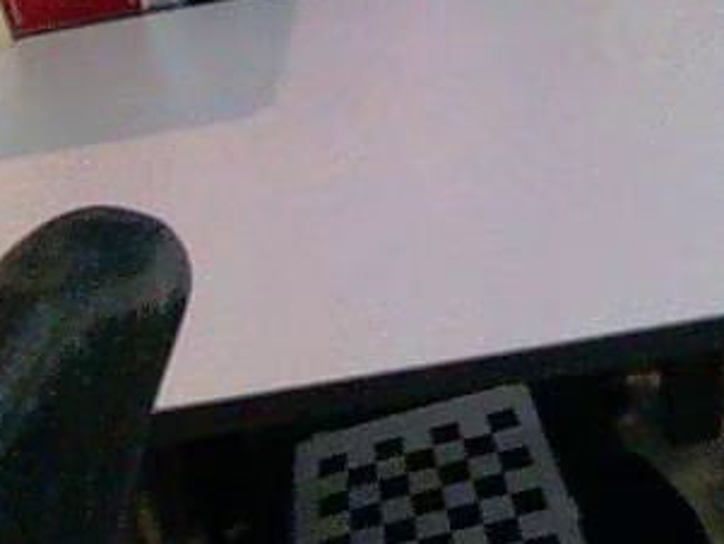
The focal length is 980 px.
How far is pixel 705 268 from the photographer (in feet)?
1.277

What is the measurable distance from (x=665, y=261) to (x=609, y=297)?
0.112ft

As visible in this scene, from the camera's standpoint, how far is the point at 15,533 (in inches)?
2.76

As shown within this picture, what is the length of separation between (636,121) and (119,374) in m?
0.480

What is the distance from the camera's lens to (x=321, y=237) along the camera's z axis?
47.8cm

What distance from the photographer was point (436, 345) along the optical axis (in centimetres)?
38.1

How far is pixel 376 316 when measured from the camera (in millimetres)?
406

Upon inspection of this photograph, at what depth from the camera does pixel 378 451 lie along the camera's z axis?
1044 millimetres

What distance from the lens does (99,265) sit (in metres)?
0.087

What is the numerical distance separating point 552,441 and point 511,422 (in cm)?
4.8

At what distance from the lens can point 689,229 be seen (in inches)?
16.36

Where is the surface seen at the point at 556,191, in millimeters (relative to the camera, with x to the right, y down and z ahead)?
(95, -39, 469)

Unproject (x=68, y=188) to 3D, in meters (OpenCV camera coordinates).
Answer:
(-0.178, -0.051, 0.598)

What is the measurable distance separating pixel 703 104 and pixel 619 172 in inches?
3.69

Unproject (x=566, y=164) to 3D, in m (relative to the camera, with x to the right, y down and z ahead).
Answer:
(0.105, -0.055, 0.493)

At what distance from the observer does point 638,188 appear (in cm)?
45.6

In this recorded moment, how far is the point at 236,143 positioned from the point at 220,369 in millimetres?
250

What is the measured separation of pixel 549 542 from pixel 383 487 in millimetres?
182
